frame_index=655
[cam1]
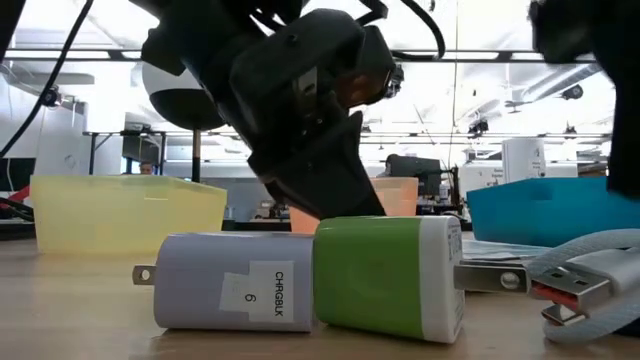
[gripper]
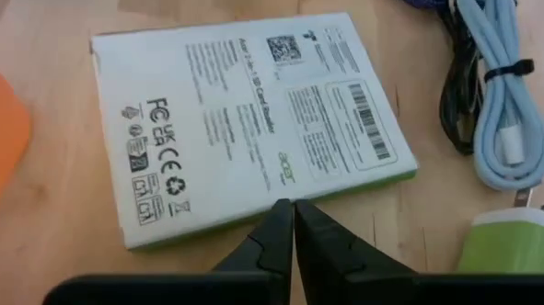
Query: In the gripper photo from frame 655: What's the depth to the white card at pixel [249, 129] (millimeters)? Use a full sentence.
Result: The white card at pixel [249, 129] lies at roughly 115 mm from the camera.
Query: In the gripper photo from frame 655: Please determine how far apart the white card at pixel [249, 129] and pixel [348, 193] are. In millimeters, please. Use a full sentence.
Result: The distance from the white card at pixel [249, 129] to pixel [348, 193] is 50 mm.
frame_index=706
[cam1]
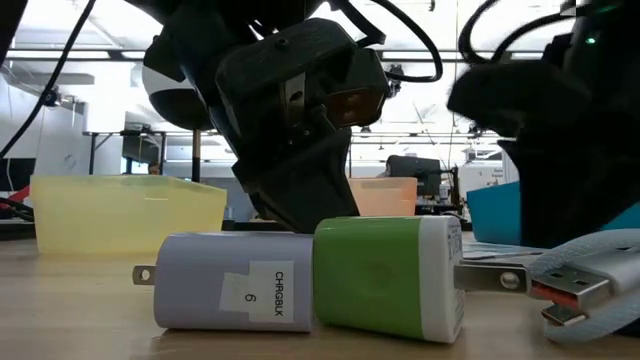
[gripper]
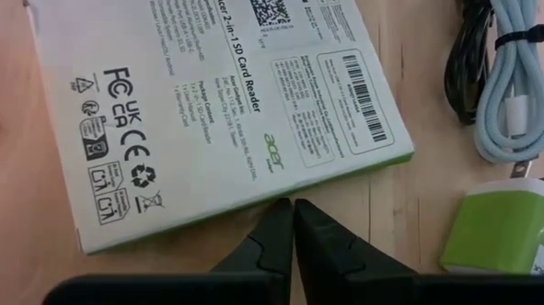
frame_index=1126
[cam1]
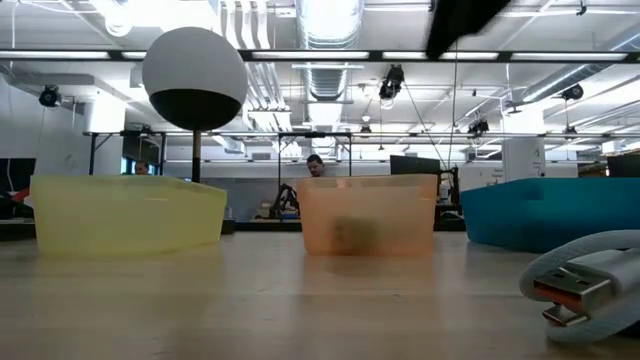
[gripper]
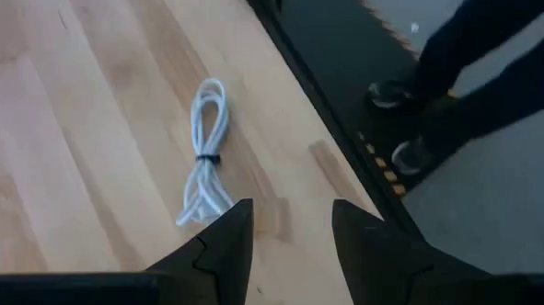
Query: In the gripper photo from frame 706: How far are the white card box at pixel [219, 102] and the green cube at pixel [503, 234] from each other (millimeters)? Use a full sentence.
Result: Between the white card box at pixel [219, 102] and the green cube at pixel [503, 234], the distance is 107 mm.
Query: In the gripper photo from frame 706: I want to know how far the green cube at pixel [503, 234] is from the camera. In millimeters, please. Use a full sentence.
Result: The picture puts the green cube at pixel [503, 234] at a depth of 102 mm.
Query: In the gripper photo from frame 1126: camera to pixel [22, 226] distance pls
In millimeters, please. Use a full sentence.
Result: Pixel [22, 226] appears at a camera distance of 205 mm.
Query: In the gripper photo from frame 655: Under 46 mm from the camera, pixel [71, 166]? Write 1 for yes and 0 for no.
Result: 0
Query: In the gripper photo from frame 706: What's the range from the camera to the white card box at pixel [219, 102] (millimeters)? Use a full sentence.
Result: Seen from the camera, the white card box at pixel [219, 102] lies at a depth of 100 mm.
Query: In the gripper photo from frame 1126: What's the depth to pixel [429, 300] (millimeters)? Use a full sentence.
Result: The camera sees pixel [429, 300] at a depth of 53 mm.
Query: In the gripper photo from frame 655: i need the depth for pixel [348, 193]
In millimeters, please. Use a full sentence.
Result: The z-distance from the camera to pixel [348, 193] is 127 mm.
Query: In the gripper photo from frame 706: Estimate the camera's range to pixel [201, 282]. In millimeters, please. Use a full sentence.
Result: Looking through the camera, pixel [201, 282] is about 34 mm away.
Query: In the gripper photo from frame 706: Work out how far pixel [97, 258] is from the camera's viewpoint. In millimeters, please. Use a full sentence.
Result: Seen from the camera, pixel [97, 258] lies at a depth of 88 mm.
